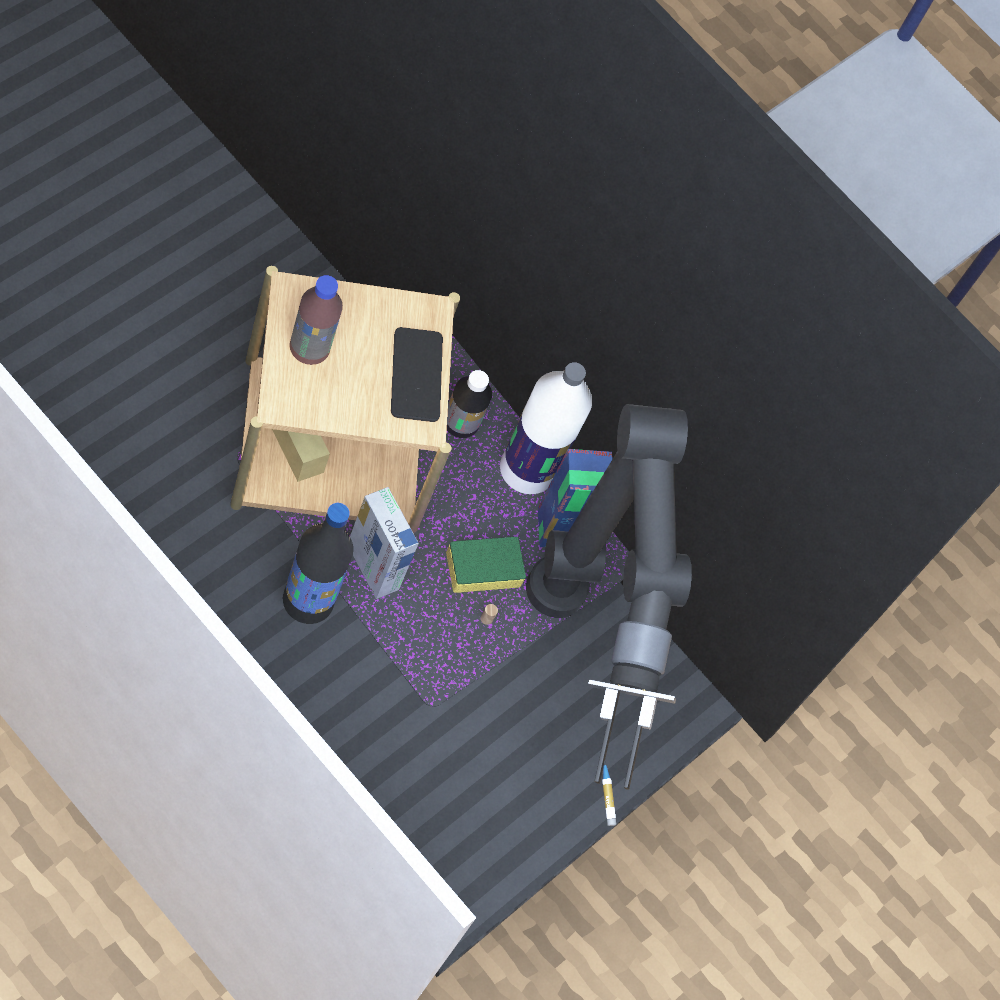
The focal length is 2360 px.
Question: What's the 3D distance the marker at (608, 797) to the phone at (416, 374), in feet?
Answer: 2.2 ft

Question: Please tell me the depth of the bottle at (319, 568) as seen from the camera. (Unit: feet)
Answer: 10.7 ft

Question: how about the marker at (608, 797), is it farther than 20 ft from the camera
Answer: no

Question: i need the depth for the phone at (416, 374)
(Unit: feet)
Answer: 10.9 ft

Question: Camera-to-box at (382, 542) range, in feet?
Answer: 11.0 ft

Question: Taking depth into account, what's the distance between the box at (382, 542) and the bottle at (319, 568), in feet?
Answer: 0.4 ft

